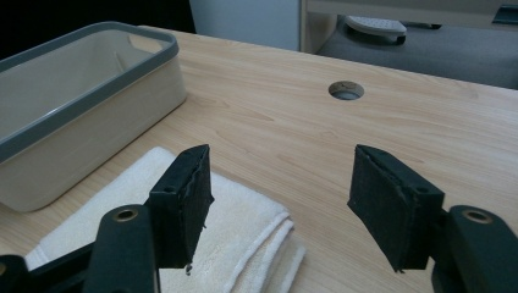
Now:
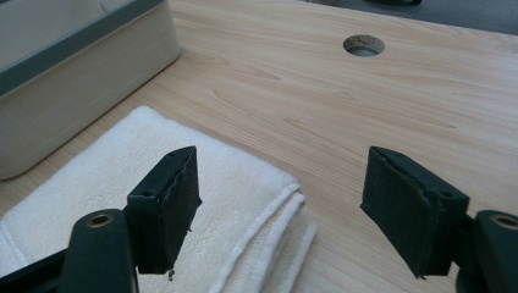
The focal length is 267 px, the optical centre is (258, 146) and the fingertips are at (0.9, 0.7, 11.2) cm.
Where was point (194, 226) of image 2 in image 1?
[203, 249]
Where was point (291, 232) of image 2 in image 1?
[283, 253]
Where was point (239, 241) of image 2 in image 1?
[240, 260]
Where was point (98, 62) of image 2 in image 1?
[118, 109]
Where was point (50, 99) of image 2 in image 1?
[77, 141]
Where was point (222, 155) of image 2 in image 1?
[226, 189]
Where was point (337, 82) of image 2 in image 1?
[323, 123]
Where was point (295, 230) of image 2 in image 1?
[286, 252]
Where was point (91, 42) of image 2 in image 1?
[113, 93]
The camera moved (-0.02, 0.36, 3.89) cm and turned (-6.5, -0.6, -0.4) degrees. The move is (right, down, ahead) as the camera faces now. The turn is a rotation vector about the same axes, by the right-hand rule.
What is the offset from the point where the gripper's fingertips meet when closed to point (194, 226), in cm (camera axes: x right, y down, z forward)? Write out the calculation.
Match in image 1: (203, 249)
Lens distortion: small
Without the rotation = (203, 249) rotated by (6.5, 0.6, 0.4) degrees = (207, 215)
Shift in x = 207 - 194 = 13 px
Pixels from centre = 207 - 258 = -51 px
Depth = (focal length · move right - pixels from centre · move ahead) / shift = (267 · (-0.02) - (-51) · 3.89) / 13 = (-5.34 - (-198.39)) / 13 = 193.05 / 13 = 14.9 cm
Right of the camera = (x - centre x) · depth / focal length = (194 - 258) · 14.9 / 267 = -3.6 cm
Down from the camera = (y - centre y) · depth / focal length = (226 - 146) · 14.9 / 267 = 4.5 cm
From the fingertips = (right, down, depth) - fingertips = (-3.6, 4.5, 14.9) - (0.9, 0.7, 11.2) = (-4.5, 3.8, 3.7) cm
Between the fingers? no
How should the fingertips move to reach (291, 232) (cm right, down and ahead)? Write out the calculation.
Match in image 1: (283, 253)
Lens distortion: small, but the shift is too small to rely on once the turn is undone
Depth by eye ≈ 16.1 cm
Right of the camera = (x - centre x) · depth / focal length = (291 - 258) · 16.1 / 267 = 2.0 cm
Down from the camera = (y - centre y) · depth / focal length = (232 - 146) · 16.1 / 267 = 5.2 cm
From the fingertips = (right, down, depth) - fingertips = (2.0, 5.2, 16.1) - (0.9, 0.7, 11.2) = (1.1, 4.5, 4.9) cm
Between the fingers? no
